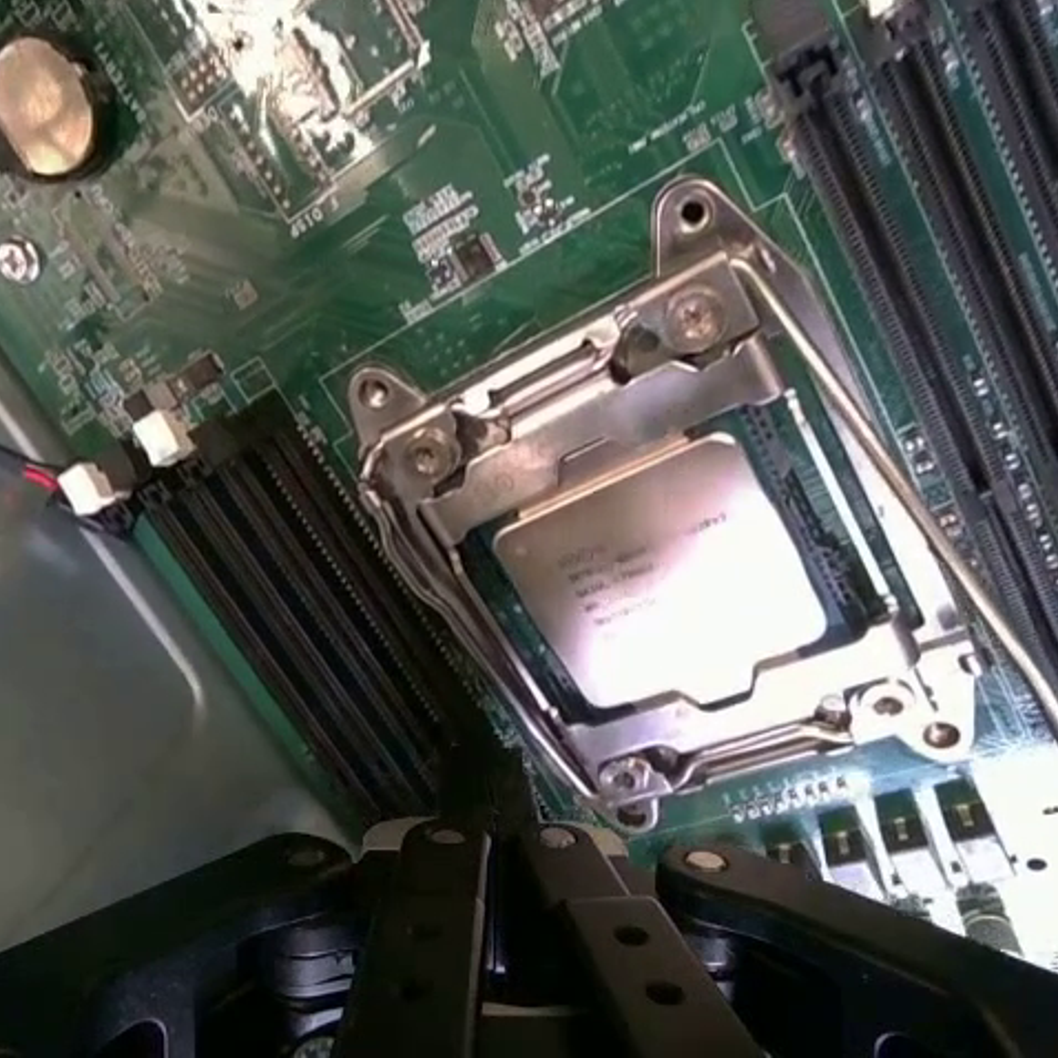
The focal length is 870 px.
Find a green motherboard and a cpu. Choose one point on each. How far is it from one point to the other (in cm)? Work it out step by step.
Green motherboard: pixel (505, 198), depth ~ 12.9 cm
Cpu: pixel (660, 576), depth ~ 13.8 cm
Gap in the image plane ~ 6.2 cm
Depth gap = 13.8 - 12.9 = 0.9 cm
Straight-line distance = sqrt(gap in the image plane**2 + depth gap**2) = sqrt(6.2**2 + 0.9**2) = 6.3 cm
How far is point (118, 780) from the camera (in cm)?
15.5
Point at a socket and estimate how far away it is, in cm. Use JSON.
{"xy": [430, 454], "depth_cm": 14.4}
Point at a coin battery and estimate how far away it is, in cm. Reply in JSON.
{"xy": [43, 109], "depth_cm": 13.8}
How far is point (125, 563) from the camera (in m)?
0.17
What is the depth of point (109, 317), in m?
0.16
